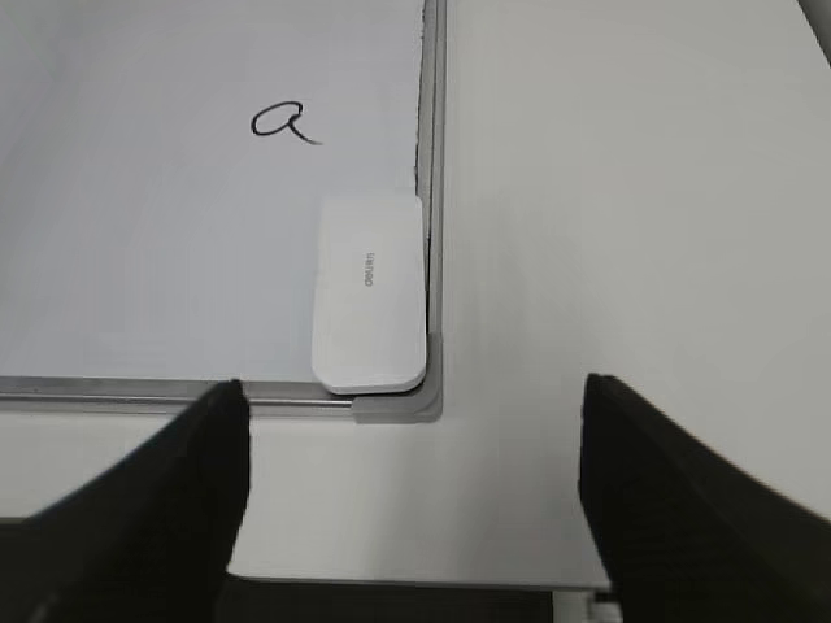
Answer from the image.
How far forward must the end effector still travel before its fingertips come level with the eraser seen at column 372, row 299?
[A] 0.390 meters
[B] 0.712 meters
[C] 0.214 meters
C
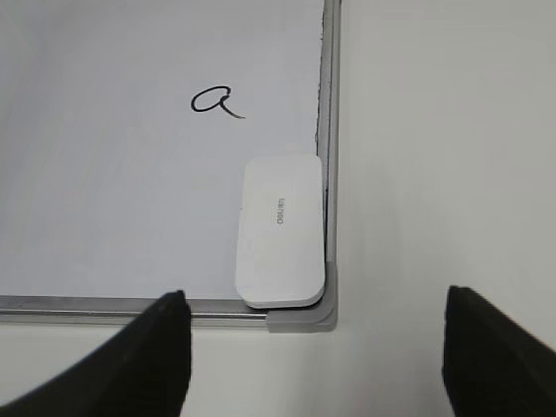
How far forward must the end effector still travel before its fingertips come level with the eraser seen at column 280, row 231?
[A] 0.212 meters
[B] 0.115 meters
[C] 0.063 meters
A
